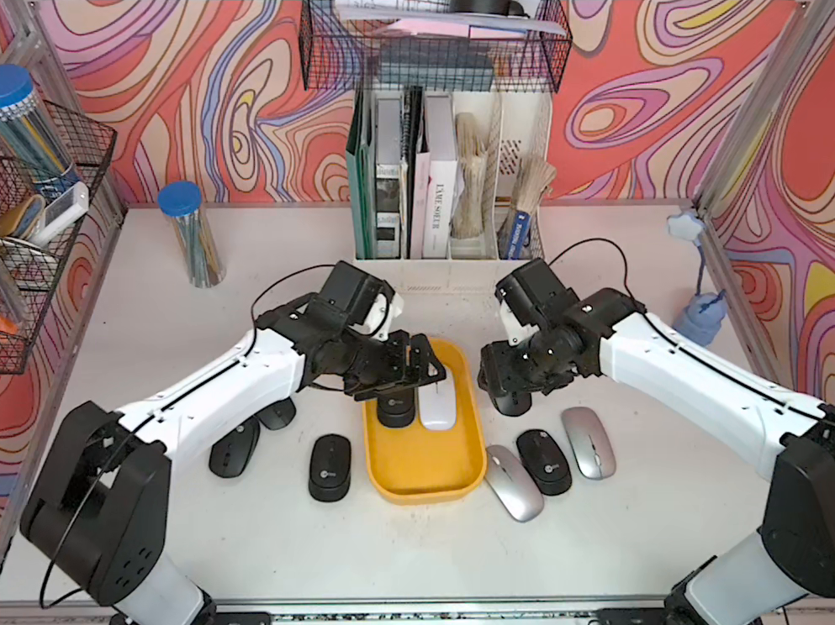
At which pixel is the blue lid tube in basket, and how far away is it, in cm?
(6, 97), 70.6 cm
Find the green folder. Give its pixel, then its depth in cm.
(362, 156), 88.3 cm
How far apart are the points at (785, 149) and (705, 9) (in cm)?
27.8
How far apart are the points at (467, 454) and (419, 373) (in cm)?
23.5
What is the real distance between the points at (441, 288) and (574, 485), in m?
0.379
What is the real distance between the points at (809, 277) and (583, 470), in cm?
47.7
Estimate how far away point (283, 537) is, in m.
0.841
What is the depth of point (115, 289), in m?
1.141
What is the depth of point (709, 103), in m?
1.102
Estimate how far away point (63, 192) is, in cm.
79.1
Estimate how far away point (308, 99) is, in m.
1.097
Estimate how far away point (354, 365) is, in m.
0.717
